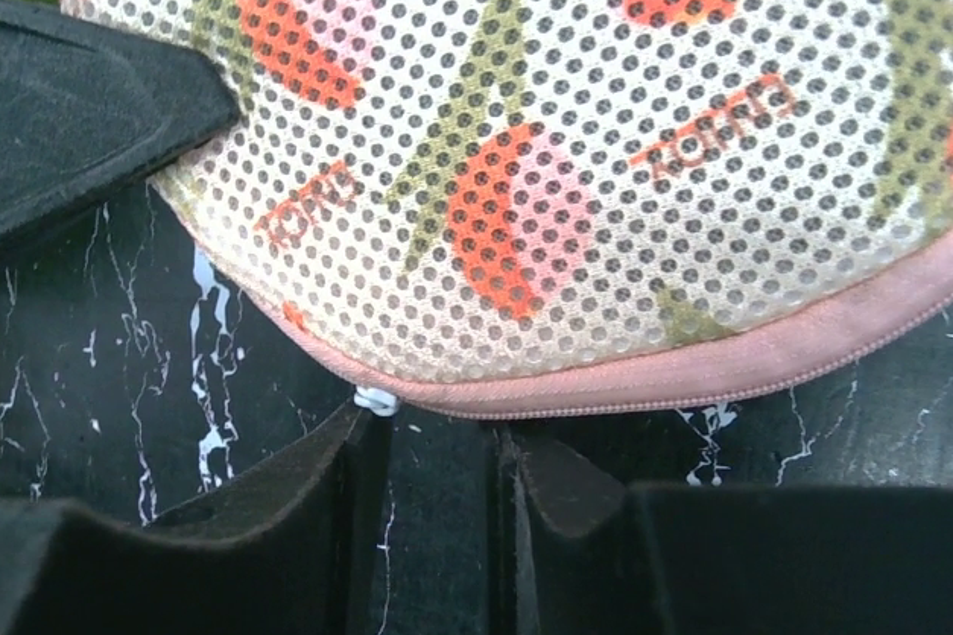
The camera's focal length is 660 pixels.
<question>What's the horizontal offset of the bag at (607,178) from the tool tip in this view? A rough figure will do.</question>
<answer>right: 0.03 metres</answer>
